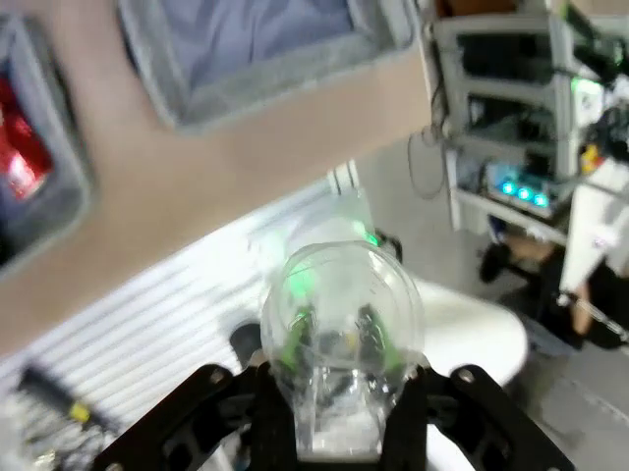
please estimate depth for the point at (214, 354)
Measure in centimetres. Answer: I'd say 65.3 cm.
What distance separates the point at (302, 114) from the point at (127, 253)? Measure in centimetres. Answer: Approximately 26.5 cm.
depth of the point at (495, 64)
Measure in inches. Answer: I'd estimate 52.6 in.
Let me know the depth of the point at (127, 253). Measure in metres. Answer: The camera is 0.372 m from the point at (127, 253).
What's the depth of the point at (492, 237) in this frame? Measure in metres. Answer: About 2.054 m.
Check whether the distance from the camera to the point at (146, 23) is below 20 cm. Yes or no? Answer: no
